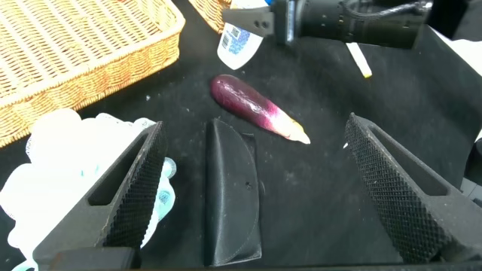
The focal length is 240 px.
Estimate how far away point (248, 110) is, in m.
0.345
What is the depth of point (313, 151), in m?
0.378
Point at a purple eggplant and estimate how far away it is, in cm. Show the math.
Position in the image: (235, 95)
Opposite edges: (212, 81), (309, 142)
Span in pixels = √((309 − 212)² + (142 − 81)²) = 115 px
Actual span ≈ 17.6 cm
Depth = focal length × actual span / span in pixels = 240 × 17.6 / 115 = 36.7 cm
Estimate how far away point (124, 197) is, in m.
0.076
